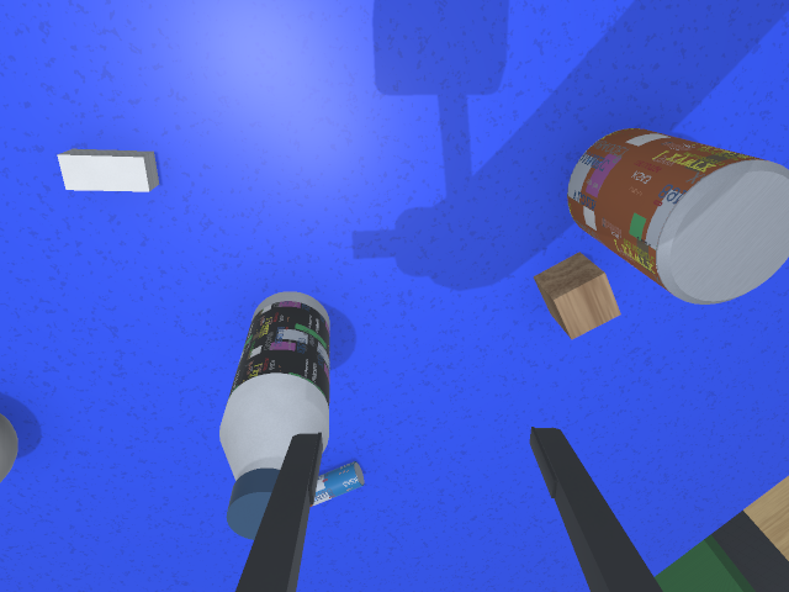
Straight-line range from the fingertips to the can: 170 millimetres.
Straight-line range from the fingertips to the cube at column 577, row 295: 219 millimetres.
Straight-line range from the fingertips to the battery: 290 millimetres.
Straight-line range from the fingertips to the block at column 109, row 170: 243 millimetres.
